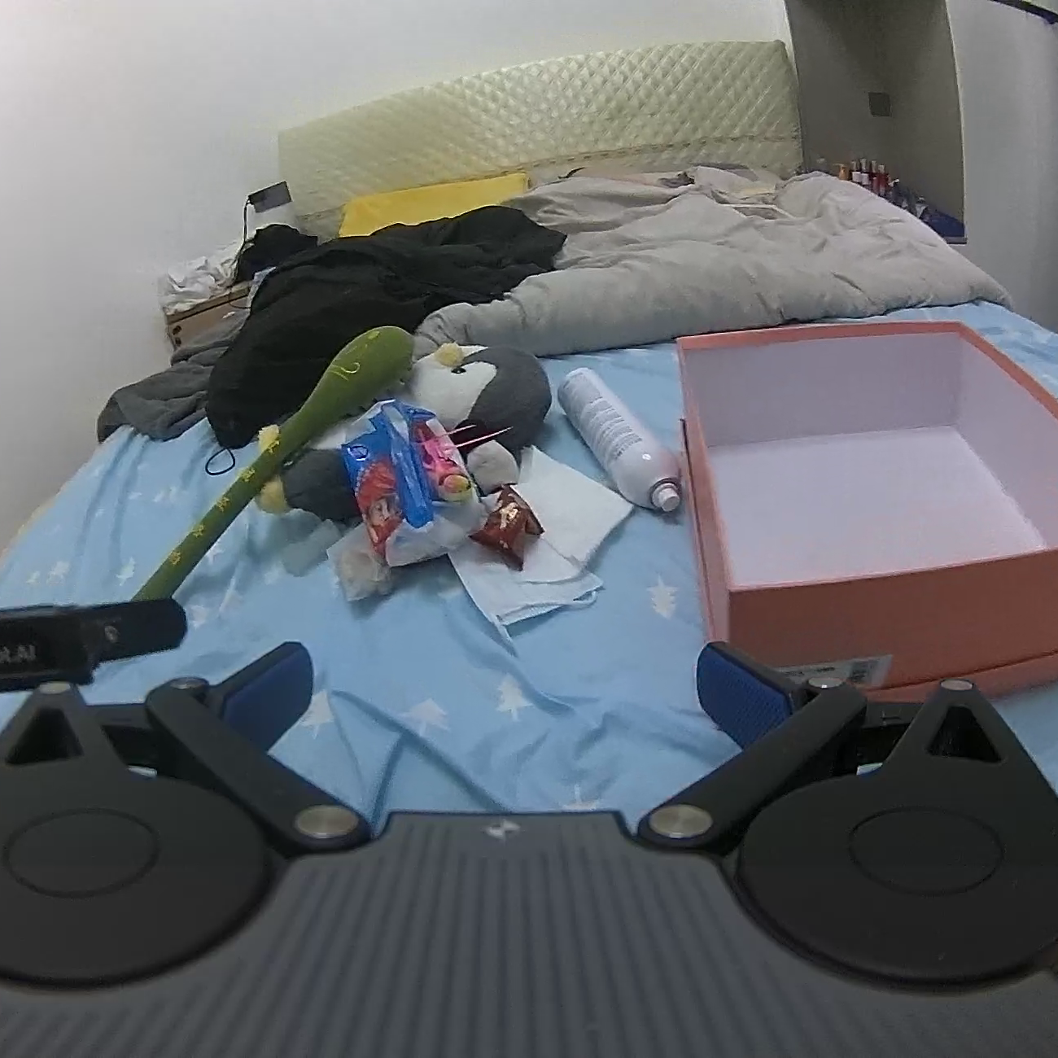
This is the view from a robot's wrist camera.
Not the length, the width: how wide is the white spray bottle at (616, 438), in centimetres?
5.5
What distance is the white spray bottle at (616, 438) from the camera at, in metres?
0.533
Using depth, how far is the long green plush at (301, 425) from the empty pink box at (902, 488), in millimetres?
564
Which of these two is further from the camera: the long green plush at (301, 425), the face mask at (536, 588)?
long green plush
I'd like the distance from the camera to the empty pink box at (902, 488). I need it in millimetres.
452
